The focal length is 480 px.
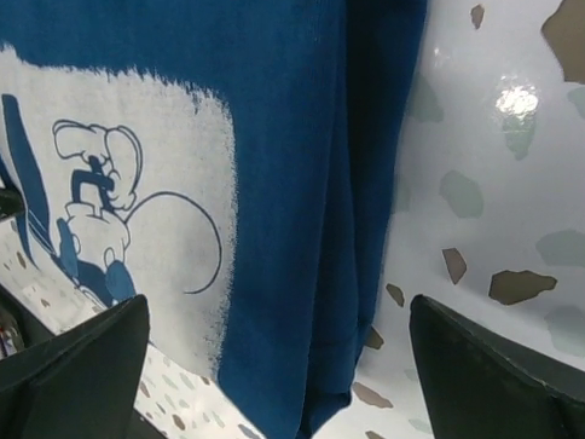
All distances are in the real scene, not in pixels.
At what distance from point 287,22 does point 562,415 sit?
98 millimetres

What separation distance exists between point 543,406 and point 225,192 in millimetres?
103

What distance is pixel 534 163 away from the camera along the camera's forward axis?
0.416 ft

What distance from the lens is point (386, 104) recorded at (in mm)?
135

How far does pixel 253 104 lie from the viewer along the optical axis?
0.132m

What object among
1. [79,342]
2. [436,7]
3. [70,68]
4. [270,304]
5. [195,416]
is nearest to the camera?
[79,342]

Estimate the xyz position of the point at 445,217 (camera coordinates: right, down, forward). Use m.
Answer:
(0.048, -0.001, 0.150)

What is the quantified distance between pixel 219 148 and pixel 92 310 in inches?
11.03

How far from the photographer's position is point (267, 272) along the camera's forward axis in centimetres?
14.2

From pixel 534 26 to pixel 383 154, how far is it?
4.9cm

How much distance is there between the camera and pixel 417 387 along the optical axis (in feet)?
0.629

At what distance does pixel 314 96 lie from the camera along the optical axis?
120 millimetres

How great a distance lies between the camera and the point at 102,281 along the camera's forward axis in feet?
0.659

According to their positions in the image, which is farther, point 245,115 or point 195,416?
point 195,416

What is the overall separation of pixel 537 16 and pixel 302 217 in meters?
0.073

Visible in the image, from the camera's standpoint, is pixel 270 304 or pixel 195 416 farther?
pixel 195 416

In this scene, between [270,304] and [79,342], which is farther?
[270,304]

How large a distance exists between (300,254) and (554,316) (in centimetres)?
7.9

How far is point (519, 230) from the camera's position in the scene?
0.137 metres

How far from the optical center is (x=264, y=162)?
135mm

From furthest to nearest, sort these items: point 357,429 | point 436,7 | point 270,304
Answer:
point 357,429, point 270,304, point 436,7

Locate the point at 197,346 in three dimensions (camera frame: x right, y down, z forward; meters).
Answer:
(-0.034, 0.045, 0.167)

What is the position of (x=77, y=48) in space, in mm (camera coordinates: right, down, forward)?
(-76, -60, 169)
